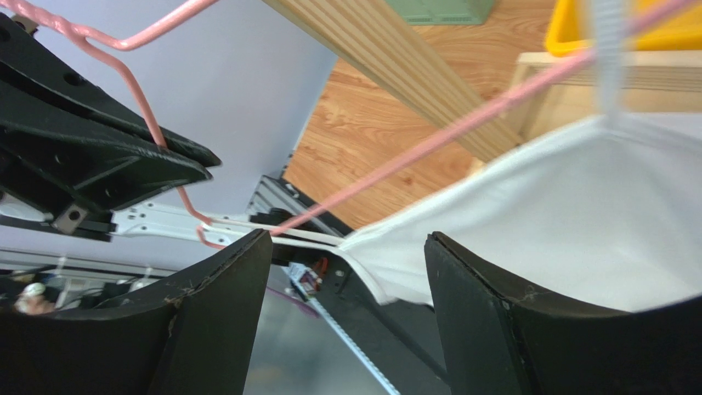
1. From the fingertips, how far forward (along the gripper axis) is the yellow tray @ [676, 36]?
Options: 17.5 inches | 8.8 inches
8.8 inches
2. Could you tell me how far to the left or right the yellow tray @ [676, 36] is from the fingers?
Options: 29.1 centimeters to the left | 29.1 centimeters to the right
29.1 centimeters to the right
